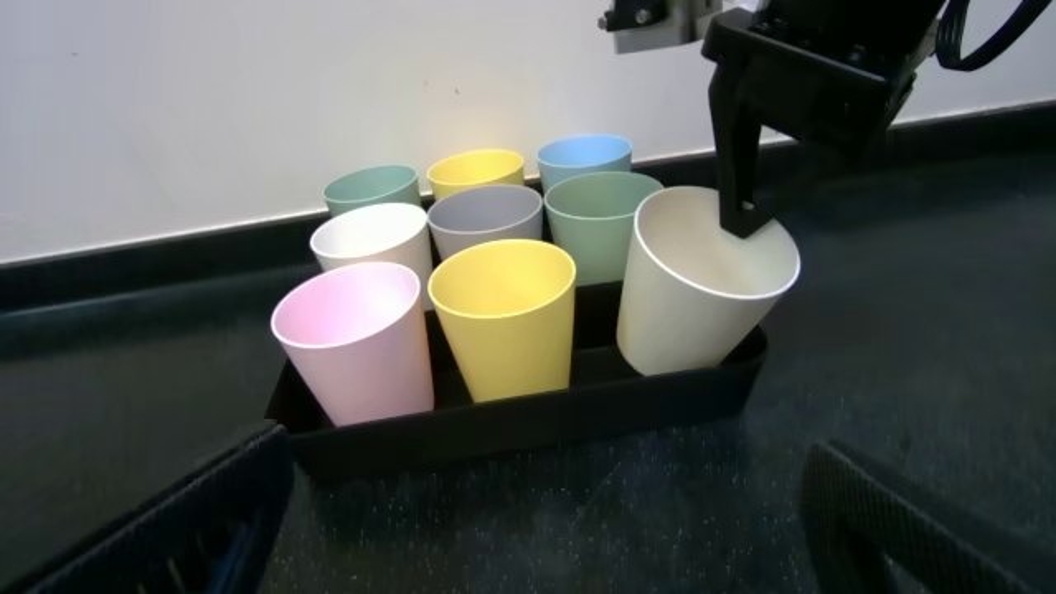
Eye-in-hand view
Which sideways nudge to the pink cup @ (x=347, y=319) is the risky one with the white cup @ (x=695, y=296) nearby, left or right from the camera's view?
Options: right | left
right
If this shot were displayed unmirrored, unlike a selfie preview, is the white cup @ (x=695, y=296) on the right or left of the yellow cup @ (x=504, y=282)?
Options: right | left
right
